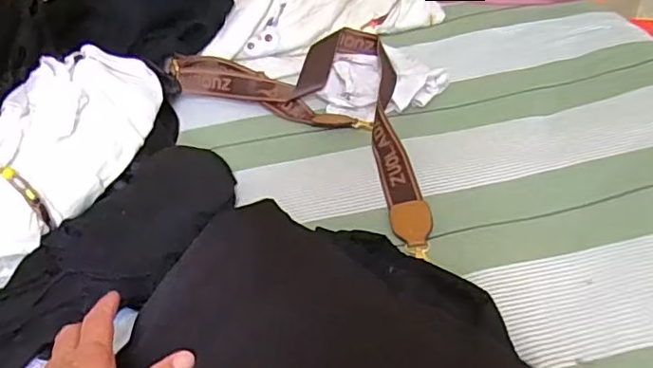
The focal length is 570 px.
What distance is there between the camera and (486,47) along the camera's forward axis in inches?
33.28

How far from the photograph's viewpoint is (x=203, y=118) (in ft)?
2.581

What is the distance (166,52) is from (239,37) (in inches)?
4.14

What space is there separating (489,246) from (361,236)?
0.127 metres

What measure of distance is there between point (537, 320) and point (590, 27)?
539mm

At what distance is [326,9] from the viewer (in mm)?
873

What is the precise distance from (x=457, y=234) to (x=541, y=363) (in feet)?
0.516

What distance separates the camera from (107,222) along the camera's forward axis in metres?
0.535

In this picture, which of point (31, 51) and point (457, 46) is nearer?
point (31, 51)

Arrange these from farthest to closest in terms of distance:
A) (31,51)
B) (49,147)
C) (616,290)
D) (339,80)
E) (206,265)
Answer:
(339,80)
(31,51)
(49,147)
(616,290)
(206,265)

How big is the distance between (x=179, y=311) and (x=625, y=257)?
1.270 feet

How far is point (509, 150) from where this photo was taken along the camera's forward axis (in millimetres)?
645

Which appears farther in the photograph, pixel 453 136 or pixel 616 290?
pixel 453 136

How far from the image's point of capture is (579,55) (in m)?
0.788

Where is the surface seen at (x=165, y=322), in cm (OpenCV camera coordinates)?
(-11.5, 9.9, 41.0)

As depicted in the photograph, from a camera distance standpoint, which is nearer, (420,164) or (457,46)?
(420,164)

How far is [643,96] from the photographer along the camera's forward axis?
0.686m

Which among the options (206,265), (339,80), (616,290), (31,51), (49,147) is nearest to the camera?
(206,265)

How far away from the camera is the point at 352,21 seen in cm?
88.5

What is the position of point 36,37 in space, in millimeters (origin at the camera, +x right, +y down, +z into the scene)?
(-315, -159, 621)

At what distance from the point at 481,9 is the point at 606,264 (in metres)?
0.550

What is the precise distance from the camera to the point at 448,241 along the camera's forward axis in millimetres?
558

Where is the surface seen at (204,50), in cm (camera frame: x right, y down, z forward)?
(-17.3, -18.9, 81.2)
